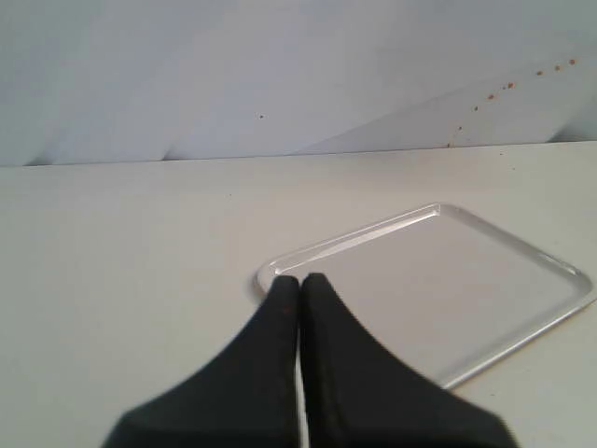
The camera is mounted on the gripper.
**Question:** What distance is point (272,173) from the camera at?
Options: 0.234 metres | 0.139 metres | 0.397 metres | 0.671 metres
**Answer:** 0.671 metres

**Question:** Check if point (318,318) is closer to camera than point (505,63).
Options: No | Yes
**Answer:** Yes

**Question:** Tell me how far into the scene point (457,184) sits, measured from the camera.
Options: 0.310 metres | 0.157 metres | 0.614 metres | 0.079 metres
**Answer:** 0.614 metres

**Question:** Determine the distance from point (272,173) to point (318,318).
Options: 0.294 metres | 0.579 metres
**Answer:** 0.579 metres

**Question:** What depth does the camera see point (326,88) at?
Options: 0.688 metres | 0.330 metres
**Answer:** 0.688 metres

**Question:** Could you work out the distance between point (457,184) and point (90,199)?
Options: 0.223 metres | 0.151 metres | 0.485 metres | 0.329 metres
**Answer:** 0.485 metres

